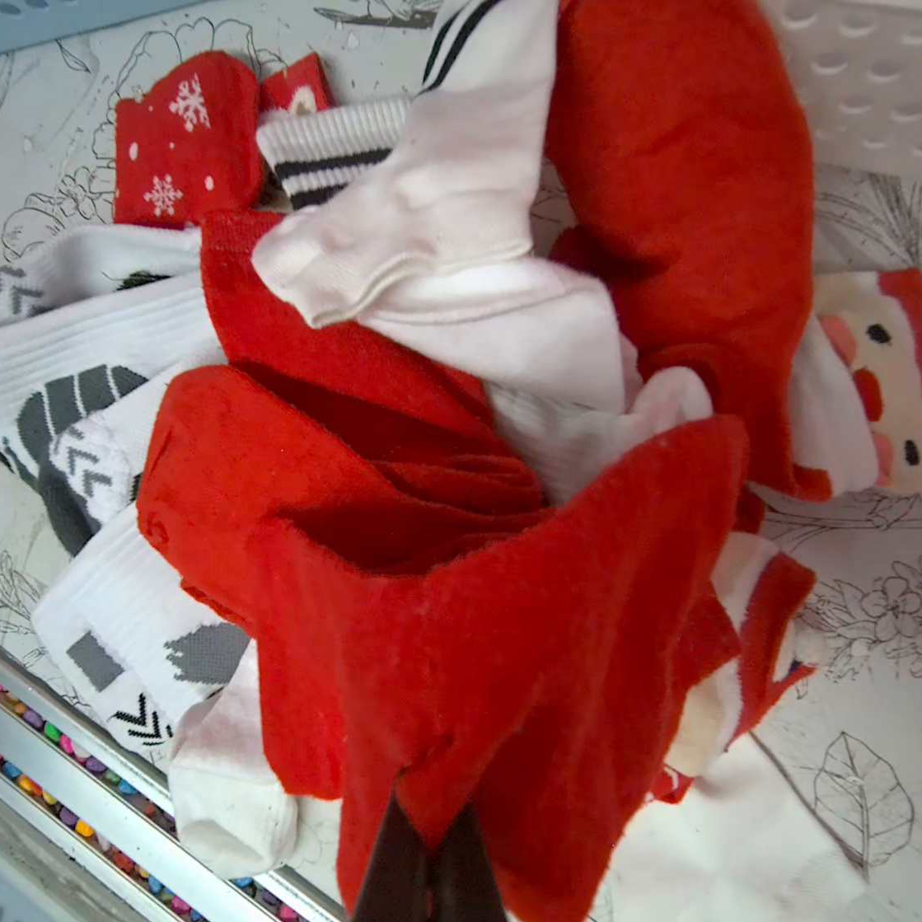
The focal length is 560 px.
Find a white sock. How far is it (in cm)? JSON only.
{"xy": [233, 805], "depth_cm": 23.8}
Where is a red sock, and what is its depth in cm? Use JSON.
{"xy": [678, 146], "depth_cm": 17.5}
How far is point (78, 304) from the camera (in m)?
0.214
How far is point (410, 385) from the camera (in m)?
0.187
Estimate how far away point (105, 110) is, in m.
0.276
